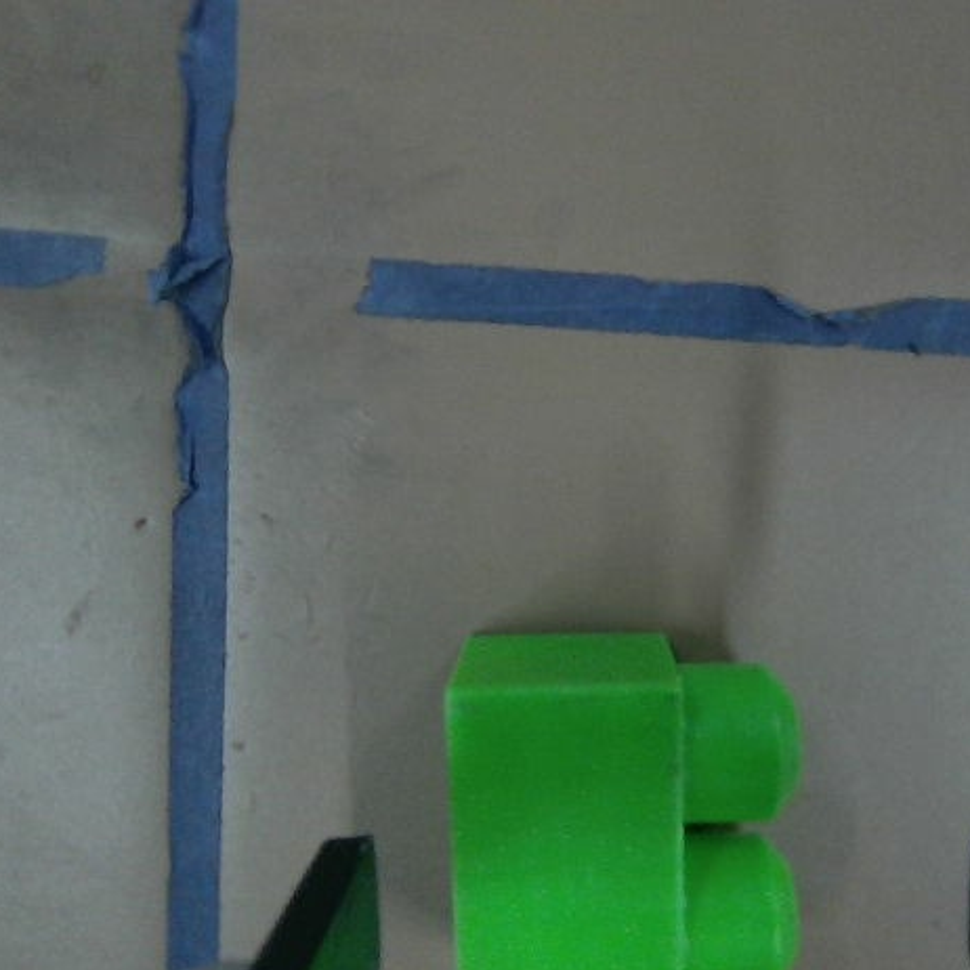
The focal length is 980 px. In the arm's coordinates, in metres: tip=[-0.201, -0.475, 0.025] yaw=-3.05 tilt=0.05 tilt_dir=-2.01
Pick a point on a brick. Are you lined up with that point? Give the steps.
Brick: pixel (574, 828)
Going straight down, the gripper lands at: (668, 855)
Offset right in the picture ≈ -0.015 m
Offset up in the picture ≈ 0.006 m
Picture right, in the arm's axes = (cos(yaw), sin(yaw)) = (cos(-3.05), sin(-3.05)) = (-0.996, -0.091)
Picture up, in the arm's axes = (-sin(yaw), cos(yaw)) = (0.091, -0.996)
Move = offset right × picture right + offset up × picture up = -0.015 × (-0.996, -0.091) + 0.006 × (0.091, -0.996) = (0.015, -0.005) m
Target = tip + move = (-0.201, -0.475) + (0.015, -0.005) = (-0.186, -0.480) m
Length of the move = √(0.015² + (-0.005)²) = 0.016 m
Lined up (within 0.02 m)? 0.016 < 0.02, so yes
